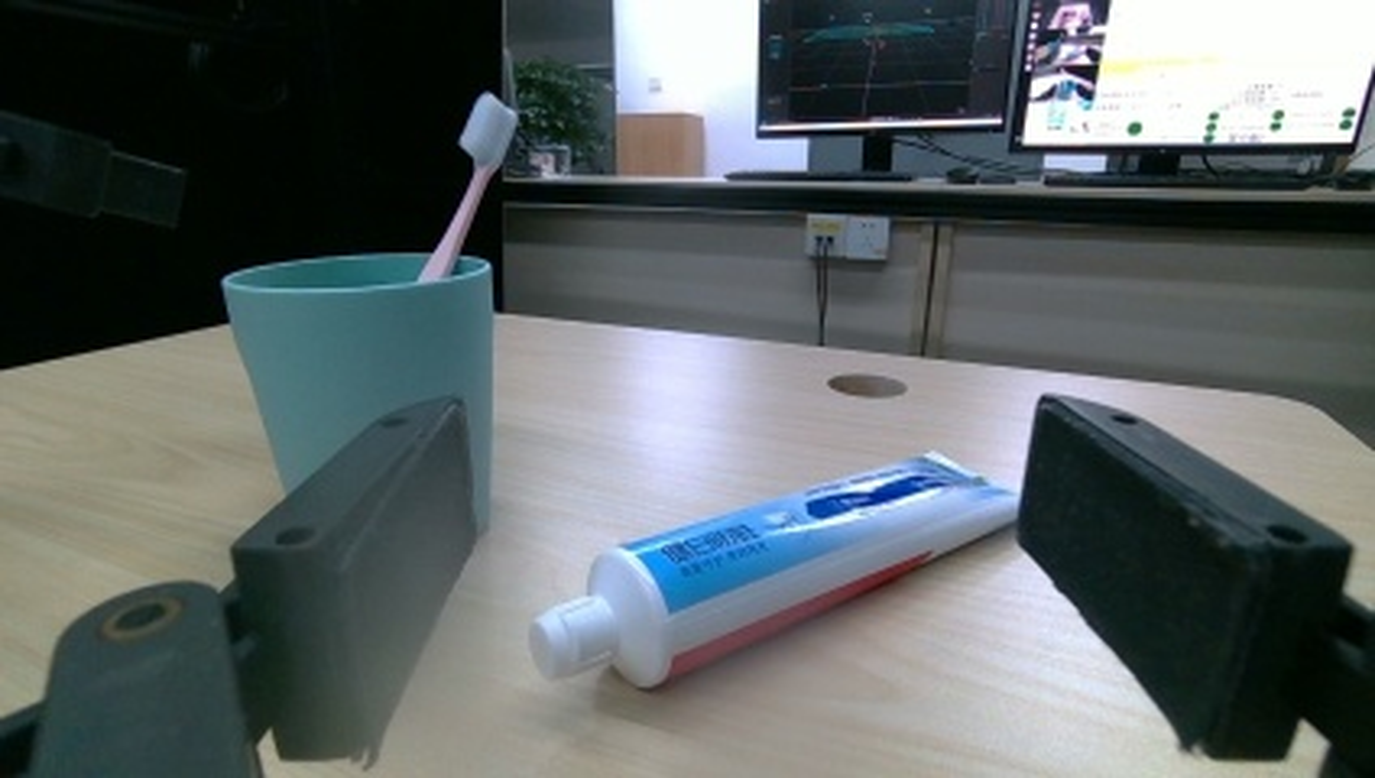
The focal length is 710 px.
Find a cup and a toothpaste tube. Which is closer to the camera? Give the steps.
Cup: at (364, 341), depth: about 21.2 cm
Toothpaste tube: at (695, 591), depth: about 18.3 cm
Comparison: 18.3 < 21.2
Closer to the camera: toothpaste tube
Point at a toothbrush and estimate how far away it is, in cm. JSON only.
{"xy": [488, 128], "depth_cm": 28.0}
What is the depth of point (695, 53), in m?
2.25
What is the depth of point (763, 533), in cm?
20.7
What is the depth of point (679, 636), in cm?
17.8
